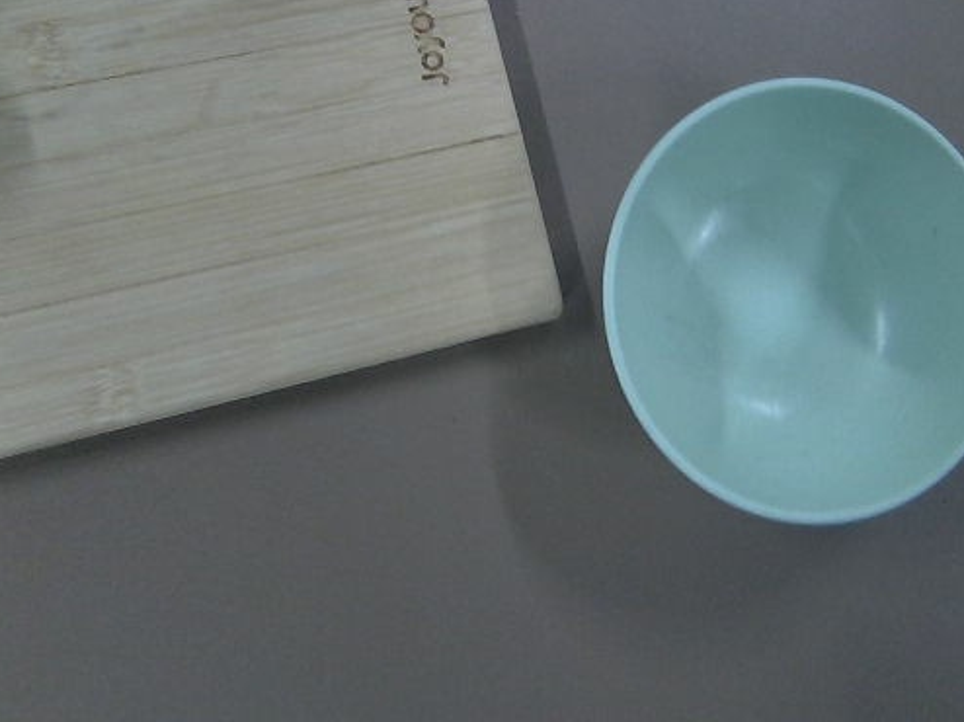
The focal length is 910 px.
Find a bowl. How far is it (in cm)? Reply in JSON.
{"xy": [808, 283], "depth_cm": 33.5}
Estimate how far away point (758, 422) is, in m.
0.322
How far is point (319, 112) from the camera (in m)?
0.299
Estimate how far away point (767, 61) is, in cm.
34.7
